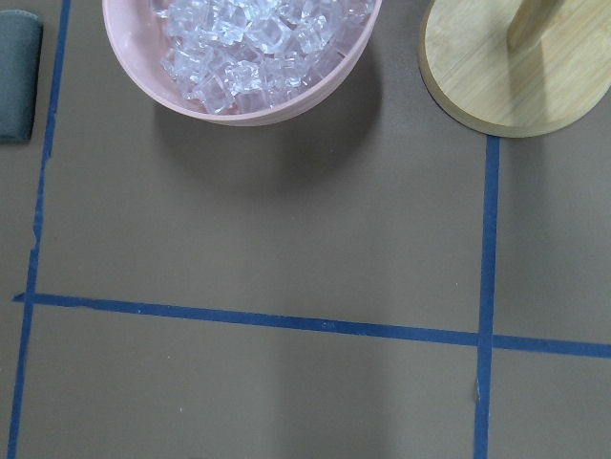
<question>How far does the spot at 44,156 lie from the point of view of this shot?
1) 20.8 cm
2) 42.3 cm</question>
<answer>2) 42.3 cm</answer>
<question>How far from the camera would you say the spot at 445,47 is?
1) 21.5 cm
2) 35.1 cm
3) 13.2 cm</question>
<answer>2) 35.1 cm</answer>
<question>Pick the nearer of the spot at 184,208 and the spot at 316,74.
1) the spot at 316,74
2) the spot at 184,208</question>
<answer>1) the spot at 316,74</answer>
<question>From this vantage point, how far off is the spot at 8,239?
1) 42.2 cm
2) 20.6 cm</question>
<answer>1) 42.2 cm</answer>
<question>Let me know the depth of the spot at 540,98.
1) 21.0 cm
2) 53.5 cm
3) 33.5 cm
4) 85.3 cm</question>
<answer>3) 33.5 cm</answer>
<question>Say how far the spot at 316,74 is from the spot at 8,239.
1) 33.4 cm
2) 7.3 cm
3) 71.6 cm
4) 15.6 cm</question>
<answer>1) 33.4 cm</answer>
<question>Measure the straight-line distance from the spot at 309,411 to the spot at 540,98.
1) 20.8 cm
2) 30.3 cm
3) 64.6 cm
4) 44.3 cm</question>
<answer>2) 30.3 cm</answer>
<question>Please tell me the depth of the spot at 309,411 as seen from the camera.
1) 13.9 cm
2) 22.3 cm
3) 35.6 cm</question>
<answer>3) 35.6 cm</answer>
